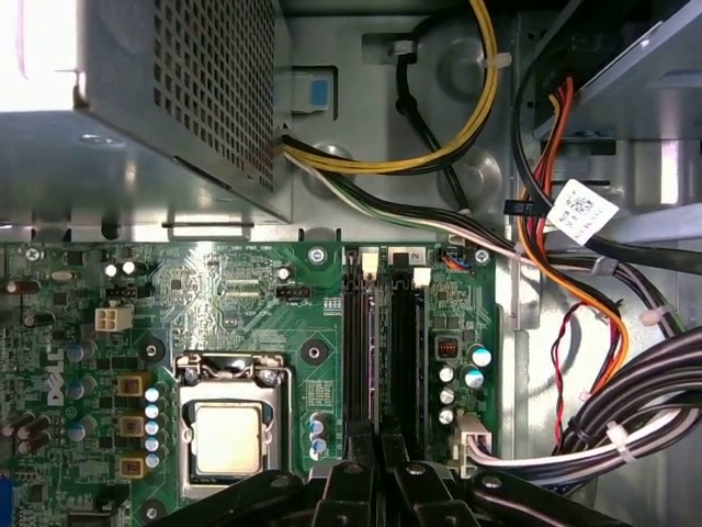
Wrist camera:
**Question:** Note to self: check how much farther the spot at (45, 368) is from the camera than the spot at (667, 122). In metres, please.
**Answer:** That's about 0.030 m.

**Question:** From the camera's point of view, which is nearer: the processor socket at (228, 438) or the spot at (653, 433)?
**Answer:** Should be the spot at (653, 433).

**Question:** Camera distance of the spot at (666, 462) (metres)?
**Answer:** Roughly 0.205 m from the viewpoint.

